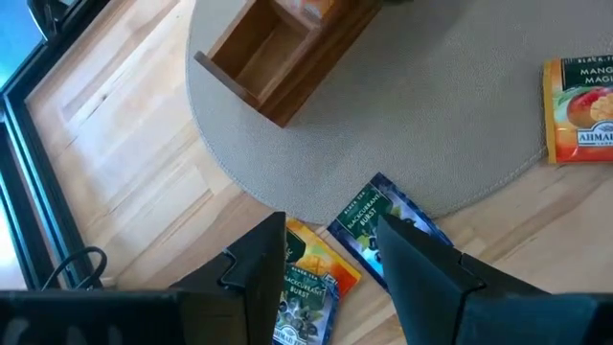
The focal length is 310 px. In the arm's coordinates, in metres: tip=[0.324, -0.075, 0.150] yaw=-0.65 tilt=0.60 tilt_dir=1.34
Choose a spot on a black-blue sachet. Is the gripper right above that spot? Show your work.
Black-blue sachet: pixel (366, 216)
Where the gripper would land: (371, 233)
Gap right in the image ≈ -0.003 m
Gap up in the image ≈ 0.013 m
Image right, in the arm's axes = (cos(yaw), sin(yaw)) = (cos(-0.65), sin(-0.65)) = (0.796, -0.605)
Image up, in the arm's axes = (-sin(yaw), cos(yaw)) = (0.605, 0.796)
Move = gap right * image right + gap up * image up = -0.003 * (0.796, -0.605) + 0.013 * (0.605, 0.796) = (0.005, 0.012) m
Target = tip + move = (0.324, -0.075) + (0.005, 0.012) = (0.329, -0.063) m
Distance to move = sqrt(0.005^2 + 0.012^2) = 0.013 m
Lined up (within 0.02 m)? 0.013 < 0.02, so yes
